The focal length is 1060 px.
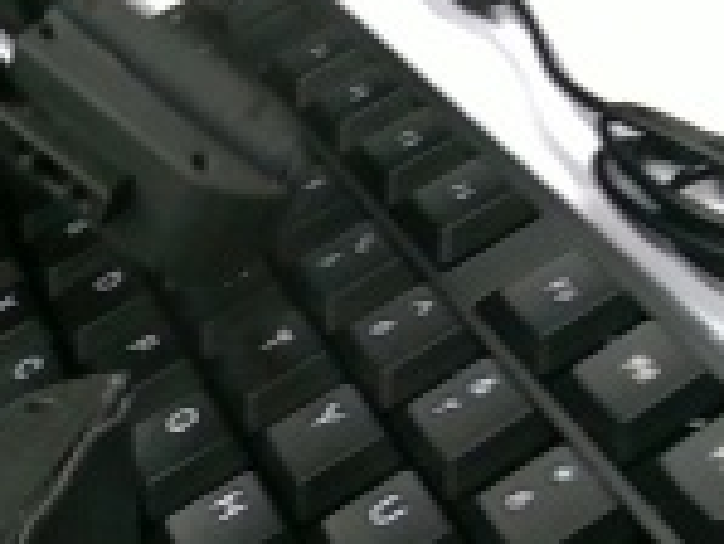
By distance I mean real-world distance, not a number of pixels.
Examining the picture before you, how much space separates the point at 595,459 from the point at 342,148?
83 mm

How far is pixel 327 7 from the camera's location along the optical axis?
0.236 meters

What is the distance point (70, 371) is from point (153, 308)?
0.058ft

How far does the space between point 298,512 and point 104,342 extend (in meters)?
0.051

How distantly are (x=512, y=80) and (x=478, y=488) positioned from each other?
4.57 inches

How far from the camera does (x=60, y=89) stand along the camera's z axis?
5.77 inches

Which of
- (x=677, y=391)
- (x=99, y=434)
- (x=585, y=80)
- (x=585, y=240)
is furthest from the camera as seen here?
(x=585, y=80)

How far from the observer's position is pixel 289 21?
234 mm

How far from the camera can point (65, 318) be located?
7.31 inches

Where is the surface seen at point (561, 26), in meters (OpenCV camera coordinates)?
(0.044, -0.054, 0.243)

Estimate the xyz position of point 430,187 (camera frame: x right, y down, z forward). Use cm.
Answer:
(1.1, -1.4, 18.2)

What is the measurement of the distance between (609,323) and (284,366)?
0.049 m

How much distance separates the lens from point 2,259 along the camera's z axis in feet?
0.659

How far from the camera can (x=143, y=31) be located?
16.0 centimetres

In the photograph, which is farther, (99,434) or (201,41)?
(201,41)

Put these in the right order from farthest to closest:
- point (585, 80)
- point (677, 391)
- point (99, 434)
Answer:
point (585, 80) > point (677, 391) > point (99, 434)

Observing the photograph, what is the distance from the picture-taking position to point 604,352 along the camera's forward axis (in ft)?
0.488

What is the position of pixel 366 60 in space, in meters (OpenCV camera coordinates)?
(0.001, -0.041, 0.214)

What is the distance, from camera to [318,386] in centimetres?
16.1

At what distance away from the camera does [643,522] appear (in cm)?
13.3

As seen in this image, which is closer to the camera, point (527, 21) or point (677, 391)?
point (677, 391)

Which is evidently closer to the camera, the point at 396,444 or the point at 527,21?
the point at 396,444
